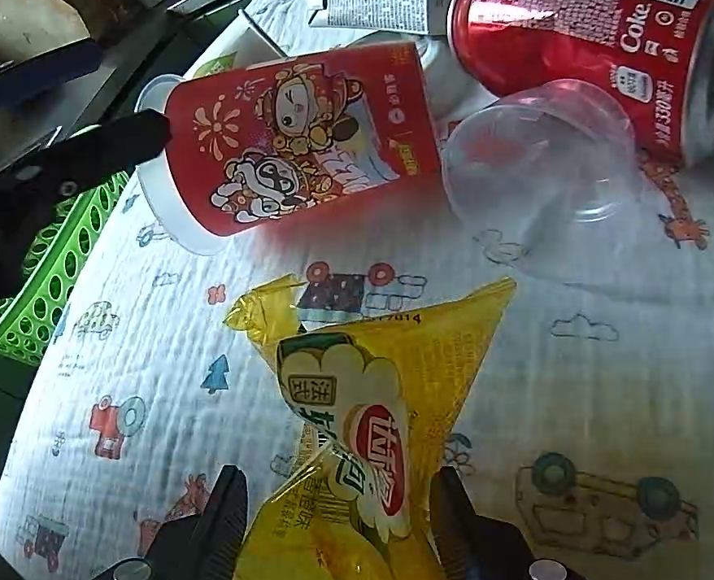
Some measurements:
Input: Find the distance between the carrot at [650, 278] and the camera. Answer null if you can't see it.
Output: null
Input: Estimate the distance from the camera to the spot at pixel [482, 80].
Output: roughly 0.194 m
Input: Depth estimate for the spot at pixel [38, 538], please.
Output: roughly 0.210 m
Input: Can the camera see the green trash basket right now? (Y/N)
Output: Y
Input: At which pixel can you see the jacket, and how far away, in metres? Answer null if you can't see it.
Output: null
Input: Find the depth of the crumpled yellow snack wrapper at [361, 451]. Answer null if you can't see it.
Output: roughly 0.107 m
